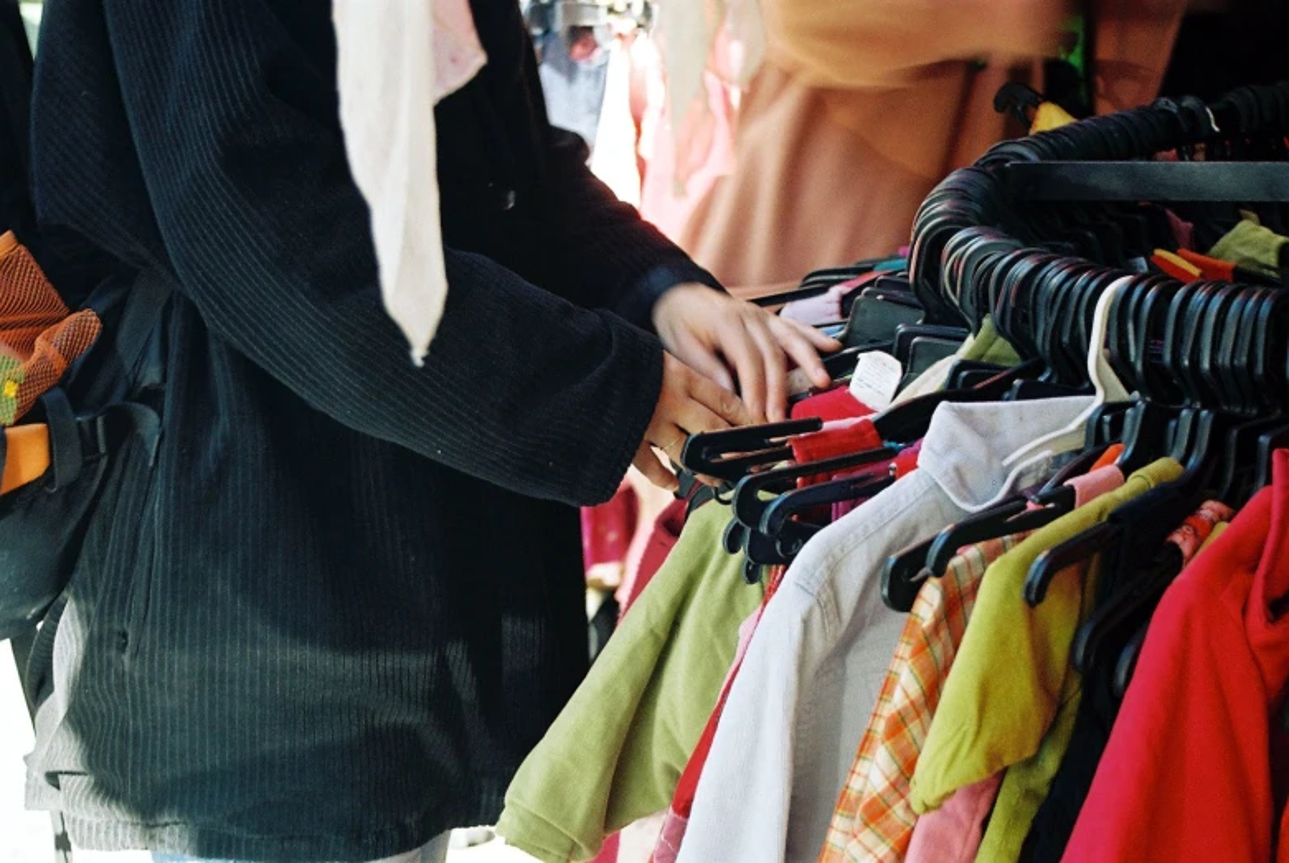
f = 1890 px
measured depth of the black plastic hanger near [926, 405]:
170 centimetres
